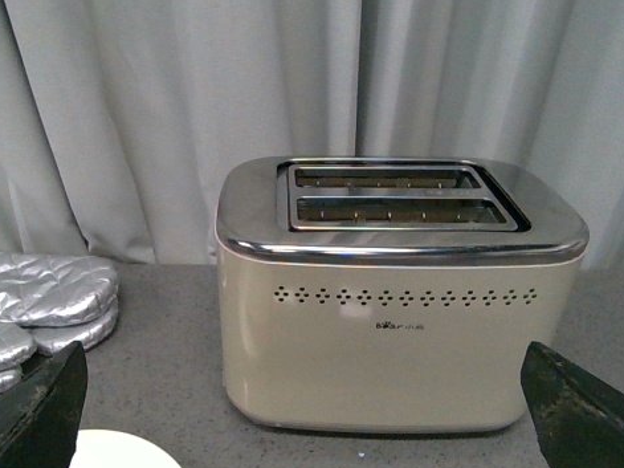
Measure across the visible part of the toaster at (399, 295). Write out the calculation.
Real span ≈ 23.2 cm
Endpoints: (219, 295), (567, 295)
Span in pixels = 567 - 219 = 348 px
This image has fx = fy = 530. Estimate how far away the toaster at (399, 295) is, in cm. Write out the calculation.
Distance = focal length × real span / span in pixels = 530 × 23.2 / 348 = 35.3 cm
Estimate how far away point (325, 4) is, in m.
0.492
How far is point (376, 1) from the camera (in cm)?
50.2
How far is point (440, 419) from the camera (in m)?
0.397
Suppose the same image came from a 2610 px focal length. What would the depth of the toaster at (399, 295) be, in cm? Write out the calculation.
Distance = focal length × real span / span in pixels = 2610 × 23.2 / 348 = 174.0 cm
